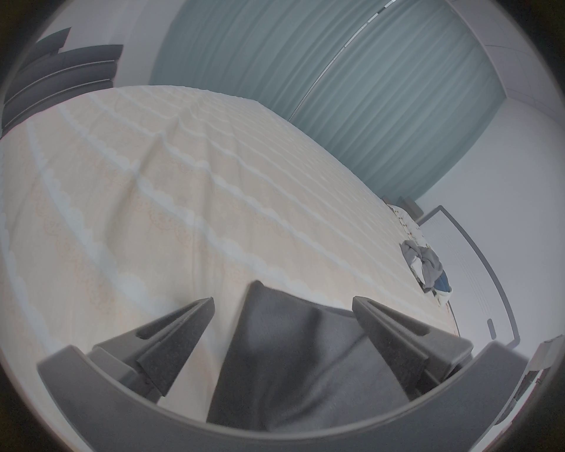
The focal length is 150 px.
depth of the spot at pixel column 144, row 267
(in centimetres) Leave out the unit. 8.3
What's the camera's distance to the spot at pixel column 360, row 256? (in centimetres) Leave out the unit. 28.0
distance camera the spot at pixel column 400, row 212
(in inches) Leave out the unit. 46.8
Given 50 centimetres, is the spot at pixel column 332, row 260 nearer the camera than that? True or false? true
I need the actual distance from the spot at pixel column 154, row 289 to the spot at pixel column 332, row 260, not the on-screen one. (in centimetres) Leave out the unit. 21.4
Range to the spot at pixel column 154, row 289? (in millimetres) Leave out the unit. 79
